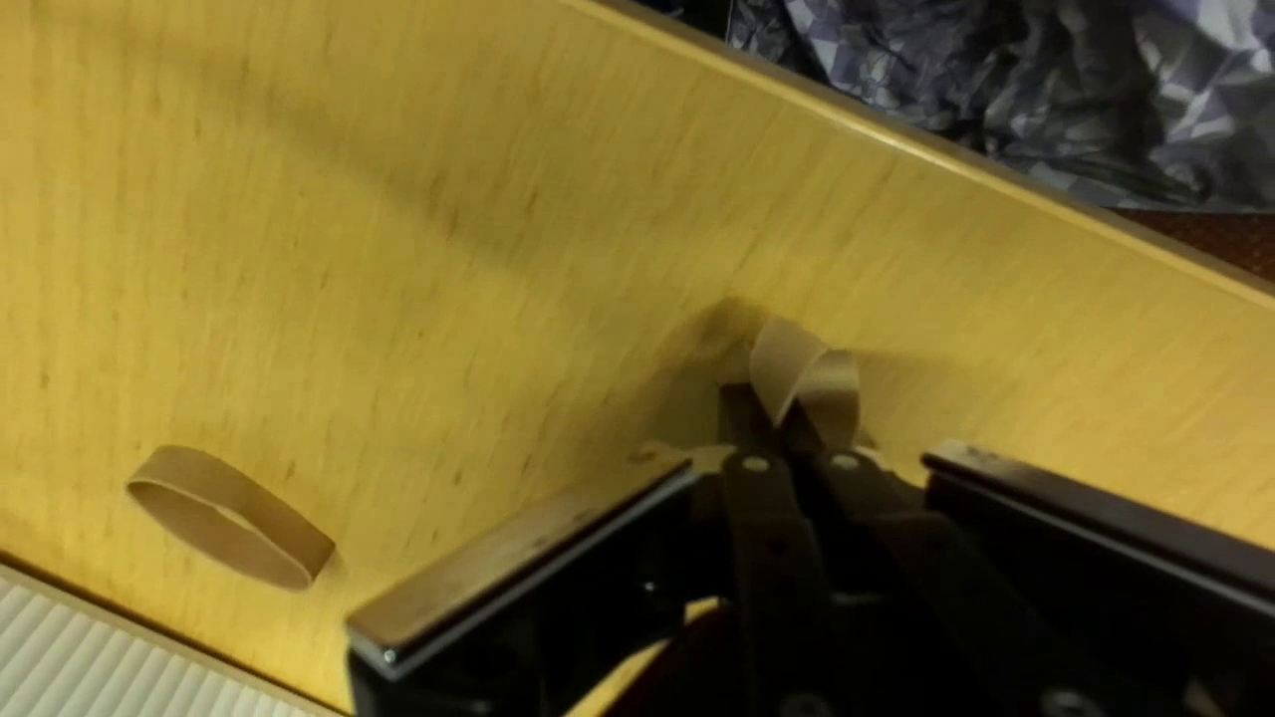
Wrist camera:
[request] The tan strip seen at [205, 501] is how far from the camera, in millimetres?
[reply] around 195 mm
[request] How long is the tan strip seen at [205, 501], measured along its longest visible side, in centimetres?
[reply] around 5.5 cm
